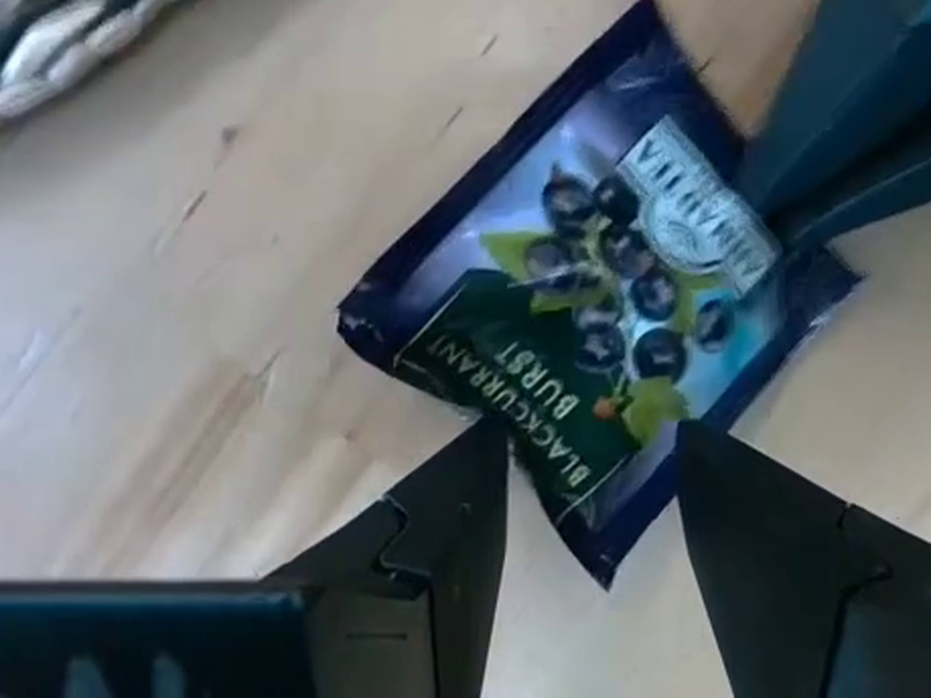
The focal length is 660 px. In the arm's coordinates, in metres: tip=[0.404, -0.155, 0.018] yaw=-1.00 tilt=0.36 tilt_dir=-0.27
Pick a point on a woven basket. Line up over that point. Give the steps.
Woven basket: at (5, 31)
Going straight down, the gripper lands at: (595, 446)
Error right in the image ≈ -0.082 m
Error up in the image ≈ 0.062 m
Image right, in the arm's axes = (cos(yaw), sin(yaw)) = (cos(-1.00), sin(-1.00)) = (0.540, -0.841)
Image up, in the arm's axes = (-sin(yaw), cos(yaw)) = (0.841, 0.540)
Move = error right × image right + error up × image up = -0.082 × (0.540, -0.841) + 0.062 × (0.841, 0.540) = (0.008, 0.102) m
Target = tip + move = (0.404, -0.155) + (0.008, 0.102) = (0.412, -0.053) m
Length of the move = √(0.008² + 0.102²) = 0.102 m
Lined up already (within 0.02 m)? 0.102 ≥ 0.02, so no
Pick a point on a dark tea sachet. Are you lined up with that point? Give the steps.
Dark tea sachet: at (587, 303)
Going straight down, the gripper lands at: (595, 446)
Error right in the image ≈ -0.002 m
Error up in the image ≈ 0.025 m
Image right, in the arm's axes = (cos(yaw), sin(yaw)) = (cos(-1.00), sin(-1.00)) = (0.540, -0.841)
Image up, in the arm's axes = (-sin(yaw), cos(yaw)) = (0.841, 0.540)
Move = error right × image right + error up × image up = -0.002 × (0.540, -0.841) + 0.025 × (0.841, 0.540) = (0.020, 0.015) m
Target = tip + move = (0.404, -0.155) + (0.020, 0.015) = (0.424, -0.140) m
Length of the move = √(0.020² + 0.015²) = 0.025 m
Lined up (within 0.02 m)? 0.025 ≥ 0.02, so no
